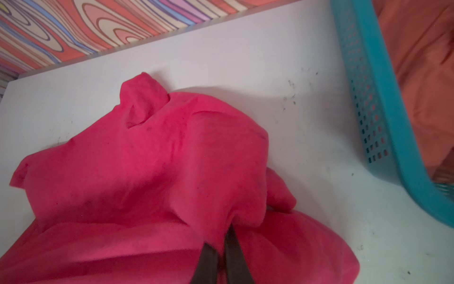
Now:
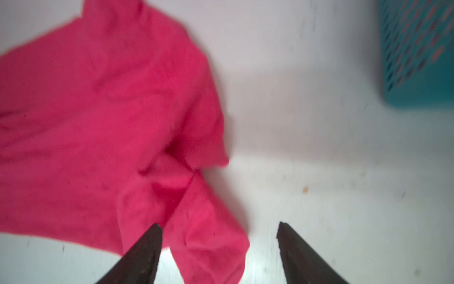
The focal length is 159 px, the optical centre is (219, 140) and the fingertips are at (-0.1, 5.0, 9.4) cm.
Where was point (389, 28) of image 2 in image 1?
[362, 112]
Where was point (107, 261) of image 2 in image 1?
out of view
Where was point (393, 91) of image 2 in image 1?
[372, 164]
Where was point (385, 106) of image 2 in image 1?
[370, 175]
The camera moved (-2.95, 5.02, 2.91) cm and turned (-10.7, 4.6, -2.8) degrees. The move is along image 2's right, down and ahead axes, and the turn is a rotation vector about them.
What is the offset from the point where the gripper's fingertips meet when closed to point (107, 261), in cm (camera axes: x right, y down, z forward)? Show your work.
Same point in image 1: out of view, so can't triangulate
Depth ≈ 22.4 cm
Right of the camera ≈ -15.8 cm
Down from the camera ≈ 15.9 cm
From the fingertips = (right, down, depth) - fingertips = (-15.8, 15.9, 22.4) - (-0.1, 5.0, 9.4) = (-15.7, 10.9, 13.0) cm
Between the fingers? no
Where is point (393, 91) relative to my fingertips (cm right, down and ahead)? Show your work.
Same point in image 1: (372, 164)
Lens distortion: small
With the camera's turn undone = (372, 164) rotated by (10.7, -4.6, 2.8) degrees = (347, 140)
Disparity in y = 140 - 91 = 49 px
Pixels from centre = 140 - 140 = 0 px
Depth = (focal length × move down - pixels from centre × move ahead) / disparity = (159 × 5.02 - 0 × 2.91) / 49 = (798.18 - 0) / 49 = 798.18 / 49 = 16.3 cm
Right of the camera ≈ 17.9 cm
Down from the camera ≈ -4.8 cm
From the fingertips = (right, down, depth) - fingertips = (17.9, -4.8, 16.3) - (-0.1, 5.0, 9.4) = (18.0, -9.8, 6.9) cm
Between the fingers? no
